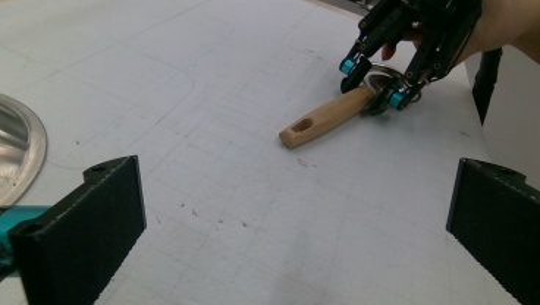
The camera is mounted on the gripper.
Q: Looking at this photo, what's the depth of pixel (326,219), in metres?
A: Roughly 0.211 m.
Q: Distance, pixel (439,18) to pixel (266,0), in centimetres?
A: Roughly 29.7 cm.
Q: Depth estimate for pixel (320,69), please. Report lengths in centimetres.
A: Roughly 36.5 cm.
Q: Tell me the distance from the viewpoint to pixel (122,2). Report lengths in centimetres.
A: Roughly 37.5 cm.
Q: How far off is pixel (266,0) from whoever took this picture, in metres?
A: Roughly 0.492 m.
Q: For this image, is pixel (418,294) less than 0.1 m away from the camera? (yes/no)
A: No.
